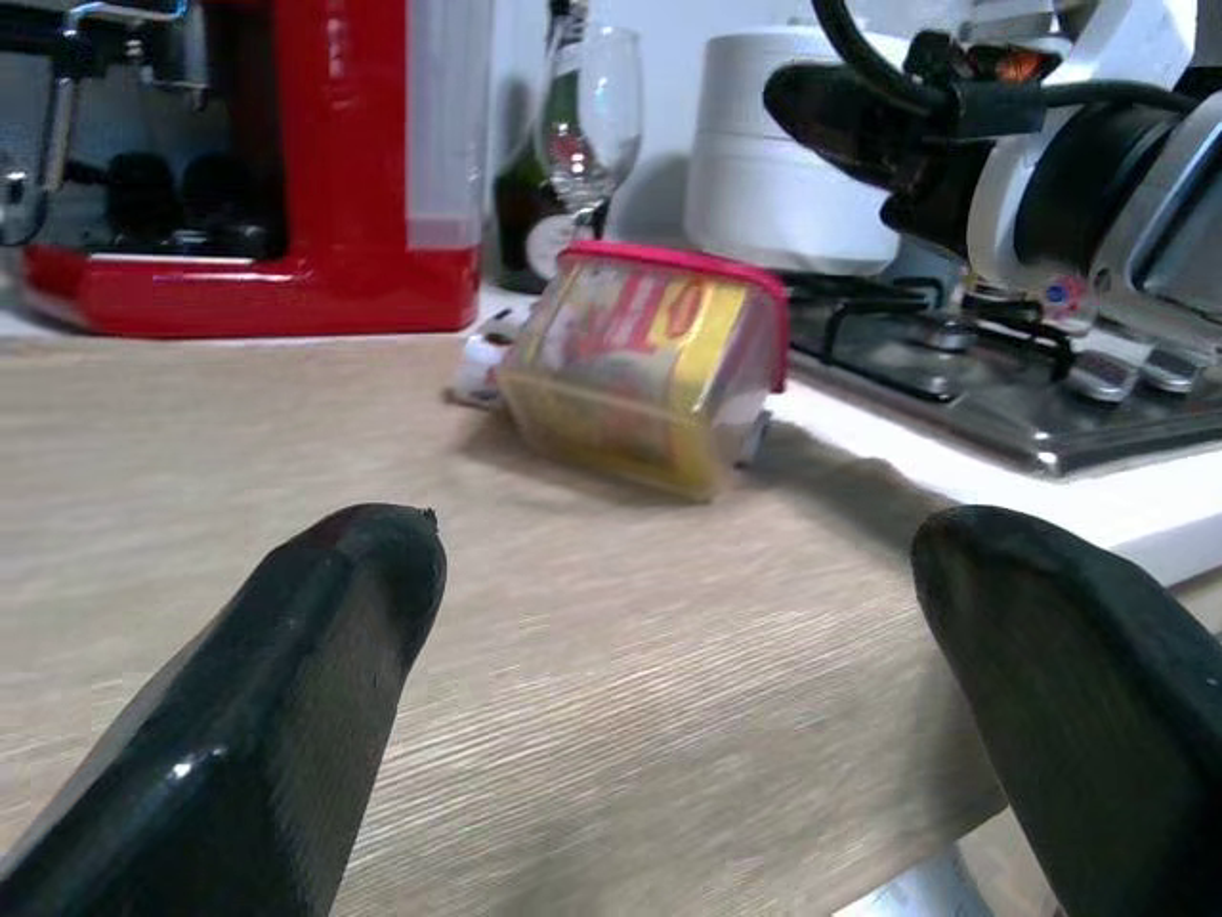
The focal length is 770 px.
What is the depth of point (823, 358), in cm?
48.1
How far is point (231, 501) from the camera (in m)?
0.243
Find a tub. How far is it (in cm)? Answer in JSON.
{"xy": [642, 373], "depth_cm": 26.1}
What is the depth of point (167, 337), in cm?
40.7
